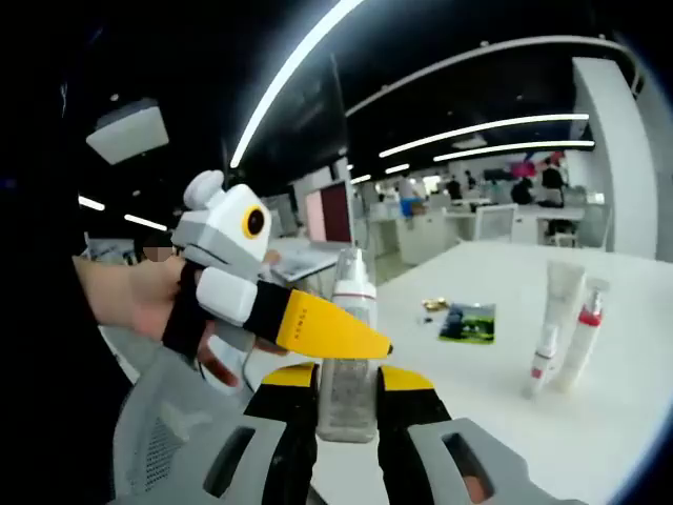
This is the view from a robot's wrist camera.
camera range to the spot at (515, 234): 70.7 in
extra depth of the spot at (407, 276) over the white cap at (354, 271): 25.6 in
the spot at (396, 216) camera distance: 125.9 in
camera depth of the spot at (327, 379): 3.6 in
